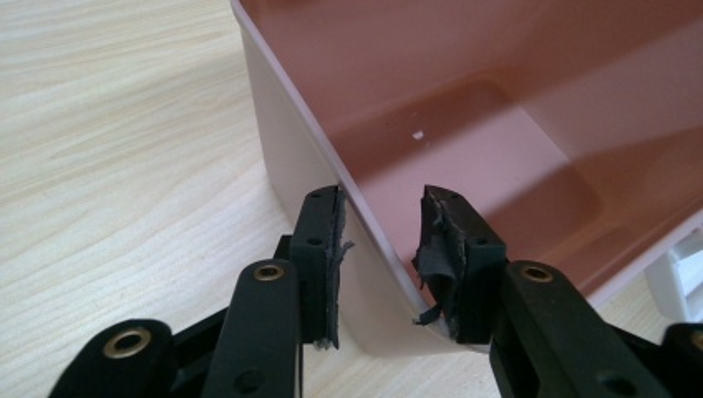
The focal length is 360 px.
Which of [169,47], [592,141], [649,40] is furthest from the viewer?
[169,47]

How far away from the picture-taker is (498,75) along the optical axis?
0.295 m

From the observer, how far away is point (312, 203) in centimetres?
9.3

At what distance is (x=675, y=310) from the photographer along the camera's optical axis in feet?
0.719

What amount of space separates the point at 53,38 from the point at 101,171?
13.1 cm

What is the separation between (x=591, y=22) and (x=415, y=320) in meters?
0.242

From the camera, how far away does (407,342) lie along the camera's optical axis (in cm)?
11.2

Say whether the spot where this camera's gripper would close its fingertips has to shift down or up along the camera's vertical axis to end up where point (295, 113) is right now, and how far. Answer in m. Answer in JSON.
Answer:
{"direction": "up", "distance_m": 0.034}

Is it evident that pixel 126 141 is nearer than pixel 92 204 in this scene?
No

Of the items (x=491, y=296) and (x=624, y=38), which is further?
(x=624, y=38)

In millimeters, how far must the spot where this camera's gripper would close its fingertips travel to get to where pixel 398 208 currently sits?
125

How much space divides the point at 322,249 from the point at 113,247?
18.4 centimetres

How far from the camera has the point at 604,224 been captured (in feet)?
0.821

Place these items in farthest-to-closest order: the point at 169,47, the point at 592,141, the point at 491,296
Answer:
the point at 169,47 → the point at 592,141 → the point at 491,296

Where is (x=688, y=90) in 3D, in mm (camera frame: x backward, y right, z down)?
(-203, 192, -62)

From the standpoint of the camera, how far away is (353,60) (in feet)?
0.710

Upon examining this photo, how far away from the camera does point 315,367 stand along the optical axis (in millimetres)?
189

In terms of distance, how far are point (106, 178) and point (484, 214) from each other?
244 mm

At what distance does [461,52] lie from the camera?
0.869 ft

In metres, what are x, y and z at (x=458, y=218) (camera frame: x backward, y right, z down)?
(-0.088, 0.026, 0.005)

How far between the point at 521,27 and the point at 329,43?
155 mm

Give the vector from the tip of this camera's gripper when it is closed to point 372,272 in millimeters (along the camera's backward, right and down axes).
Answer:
(6, -3, 14)

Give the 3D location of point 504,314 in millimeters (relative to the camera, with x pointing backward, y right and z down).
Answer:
(-72, 31, 23)

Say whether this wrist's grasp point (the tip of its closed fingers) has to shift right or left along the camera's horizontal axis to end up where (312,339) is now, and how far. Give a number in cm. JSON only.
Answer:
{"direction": "left", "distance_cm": 1.8}

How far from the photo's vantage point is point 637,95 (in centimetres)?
22.3

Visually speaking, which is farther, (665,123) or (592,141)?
(592,141)

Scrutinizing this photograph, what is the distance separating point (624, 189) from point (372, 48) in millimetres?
200
